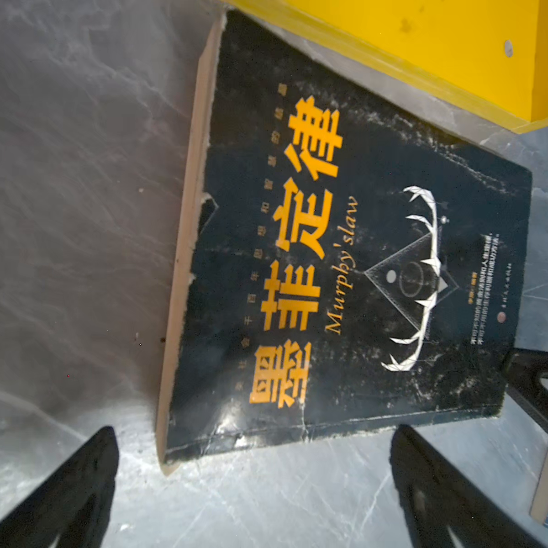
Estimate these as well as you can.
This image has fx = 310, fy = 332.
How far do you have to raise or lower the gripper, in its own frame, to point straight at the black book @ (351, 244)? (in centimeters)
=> Up 3 cm.
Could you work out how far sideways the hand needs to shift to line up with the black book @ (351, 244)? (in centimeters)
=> Right 4 cm.
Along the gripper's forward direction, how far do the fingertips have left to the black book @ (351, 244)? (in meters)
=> 0.07 m.
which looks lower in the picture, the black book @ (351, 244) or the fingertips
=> The fingertips.
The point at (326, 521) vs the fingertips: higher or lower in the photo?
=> Lower.
